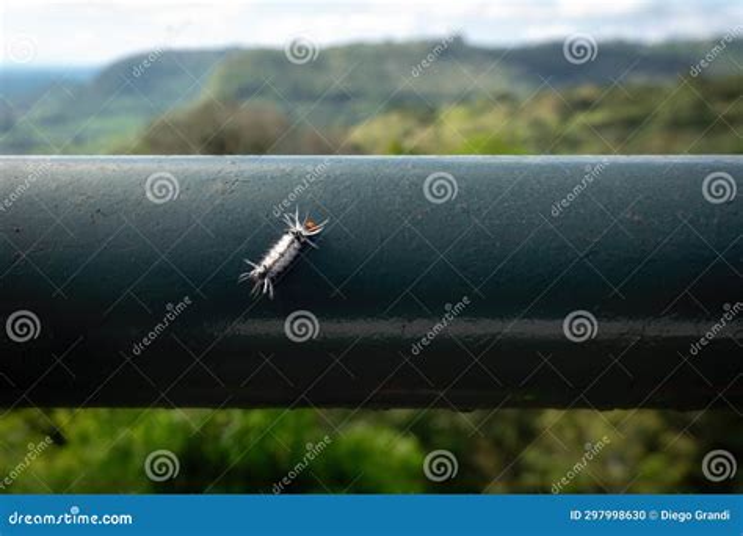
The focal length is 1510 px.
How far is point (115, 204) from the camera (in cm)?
34.0
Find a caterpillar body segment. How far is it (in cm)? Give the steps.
Location: (281, 253)
Edge pixels: (253, 293), (311, 220)
Apparent size = √((311 − 253)² + (293 − 220)²) = 93 px
Physical size ≈ 2.1 cm
Depth = focal length × physical size / apparent size = 1510 × 2.1 / 93 = 34.1 cm
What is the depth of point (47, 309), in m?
0.340
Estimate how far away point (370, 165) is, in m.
0.340
